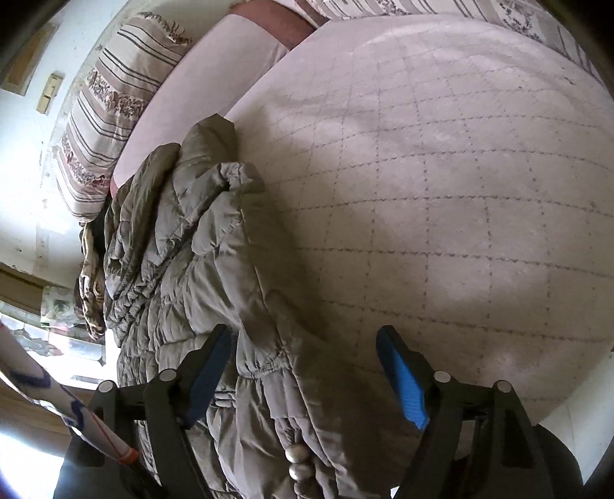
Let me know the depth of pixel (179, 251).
about 286 millimetres

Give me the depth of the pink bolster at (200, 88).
about 428 millimetres

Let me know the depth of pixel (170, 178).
about 267 millimetres

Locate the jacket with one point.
(200, 269)

